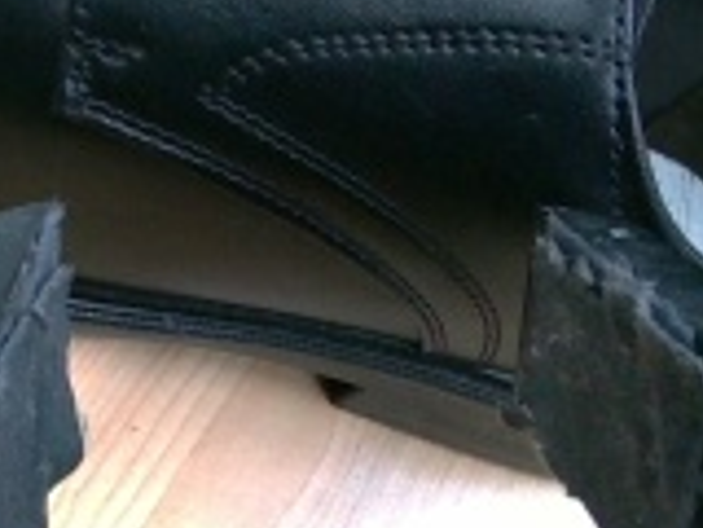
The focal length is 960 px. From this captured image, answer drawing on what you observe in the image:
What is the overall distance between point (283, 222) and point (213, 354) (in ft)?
0.179

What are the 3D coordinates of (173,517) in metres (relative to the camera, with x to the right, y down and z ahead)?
(-0.033, 0.046, 0.172)

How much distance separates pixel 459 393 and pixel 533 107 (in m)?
0.076

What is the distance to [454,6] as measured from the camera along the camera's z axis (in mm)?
124

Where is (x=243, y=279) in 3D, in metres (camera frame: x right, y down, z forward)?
(-0.018, 0.002, 0.153)

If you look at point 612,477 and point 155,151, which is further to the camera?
point 155,151

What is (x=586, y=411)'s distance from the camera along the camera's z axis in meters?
0.098

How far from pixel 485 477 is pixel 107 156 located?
11.5cm

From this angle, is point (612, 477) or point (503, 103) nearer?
point (612, 477)

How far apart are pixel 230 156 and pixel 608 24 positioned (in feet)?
0.167

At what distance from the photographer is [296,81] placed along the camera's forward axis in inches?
5.04

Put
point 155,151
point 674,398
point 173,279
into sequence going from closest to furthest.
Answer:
1. point 674,398
2. point 155,151
3. point 173,279

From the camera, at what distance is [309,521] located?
186 millimetres

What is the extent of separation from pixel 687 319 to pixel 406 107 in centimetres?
5.6

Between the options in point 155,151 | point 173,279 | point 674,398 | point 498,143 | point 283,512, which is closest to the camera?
point 674,398

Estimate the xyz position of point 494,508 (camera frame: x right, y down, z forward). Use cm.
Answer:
(2.9, 5.2, 20.9)

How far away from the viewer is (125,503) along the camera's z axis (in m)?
0.168

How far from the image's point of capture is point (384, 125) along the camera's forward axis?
130mm

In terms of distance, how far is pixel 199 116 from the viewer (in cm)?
12.6

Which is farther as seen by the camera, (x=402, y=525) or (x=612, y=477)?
(x=402, y=525)

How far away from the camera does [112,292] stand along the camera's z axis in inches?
6.20

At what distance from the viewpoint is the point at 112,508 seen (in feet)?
0.547
